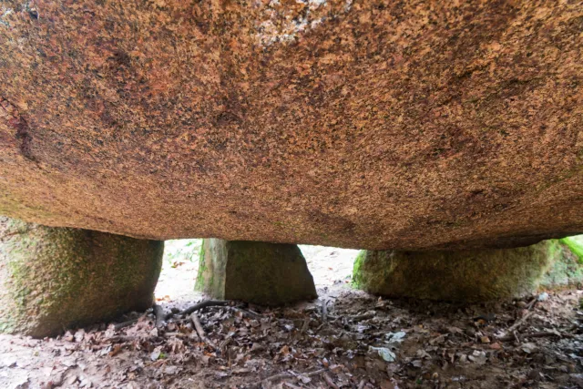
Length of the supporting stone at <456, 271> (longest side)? 1.10 m
